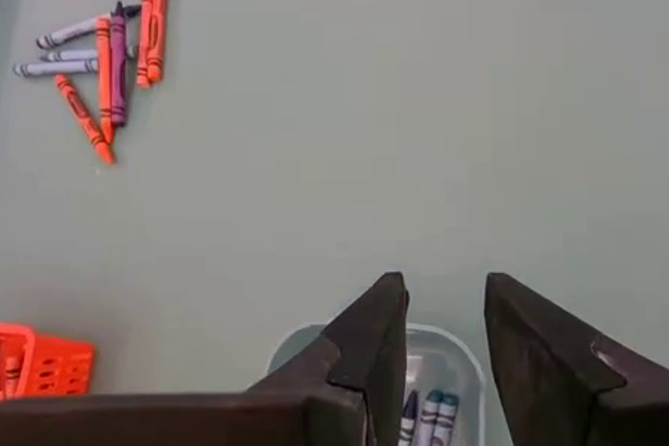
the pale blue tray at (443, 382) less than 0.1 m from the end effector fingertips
no
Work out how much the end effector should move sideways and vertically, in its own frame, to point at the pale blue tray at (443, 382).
right: 0.013 m; down: 0.120 m
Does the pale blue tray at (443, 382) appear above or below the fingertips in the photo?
below
